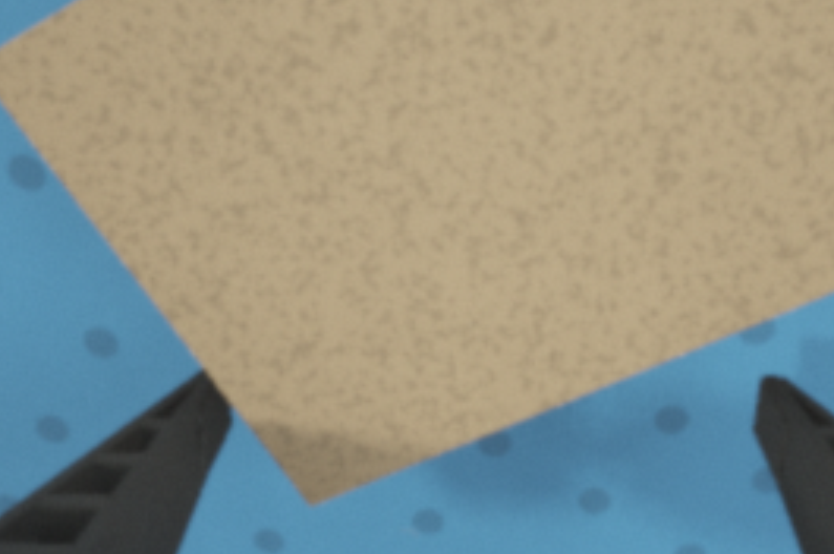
How far ahead, along the approach direction, is point x=7, y=467 from the gripper fingers?
33 mm.
In the wrist cam, what up/down offset separates the end effector's pointing axis from the box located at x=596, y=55?
64 mm up.
Should you shift left or right to be lined up with point x=7, y=467?
Left.
